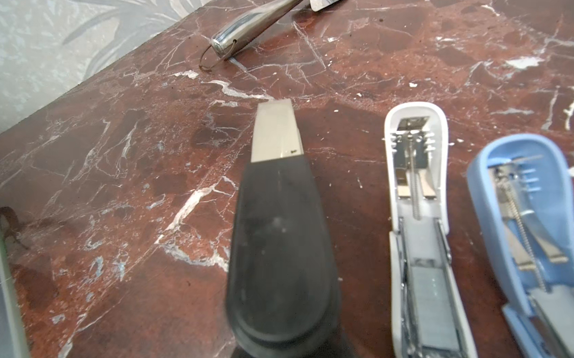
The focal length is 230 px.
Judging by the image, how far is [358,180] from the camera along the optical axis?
14.6 centimetres

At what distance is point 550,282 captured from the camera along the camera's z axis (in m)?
0.08

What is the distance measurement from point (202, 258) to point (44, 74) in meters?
0.50

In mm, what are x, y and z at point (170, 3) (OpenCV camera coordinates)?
(-253, -360, 507)

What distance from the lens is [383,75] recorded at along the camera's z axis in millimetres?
203

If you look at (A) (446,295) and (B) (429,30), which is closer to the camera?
(A) (446,295)

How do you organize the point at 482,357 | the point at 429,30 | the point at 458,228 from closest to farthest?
the point at 482,357, the point at 458,228, the point at 429,30

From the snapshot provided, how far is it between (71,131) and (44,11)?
0.824 ft

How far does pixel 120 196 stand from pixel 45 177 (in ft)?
0.40

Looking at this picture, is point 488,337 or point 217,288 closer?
point 488,337

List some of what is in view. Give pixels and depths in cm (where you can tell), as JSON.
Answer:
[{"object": "white stapler", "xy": [421, 221], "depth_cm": 10.6}, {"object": "flat metallic strip", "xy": [277, 133]}, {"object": "grey block", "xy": [432, 292], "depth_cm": 9.0}, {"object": "blue stapler", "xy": [524, 228], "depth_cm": 8.8}]

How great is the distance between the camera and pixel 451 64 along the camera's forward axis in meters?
0.19

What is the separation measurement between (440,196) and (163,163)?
20.8 centimetres

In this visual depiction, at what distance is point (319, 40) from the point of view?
0.896 feet

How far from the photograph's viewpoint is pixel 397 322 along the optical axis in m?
0.09

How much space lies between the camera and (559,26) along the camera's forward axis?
0.18 m

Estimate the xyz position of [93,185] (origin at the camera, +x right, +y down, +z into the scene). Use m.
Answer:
(-0.178, 0.006, 0.214)

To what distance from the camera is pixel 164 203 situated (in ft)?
0.58
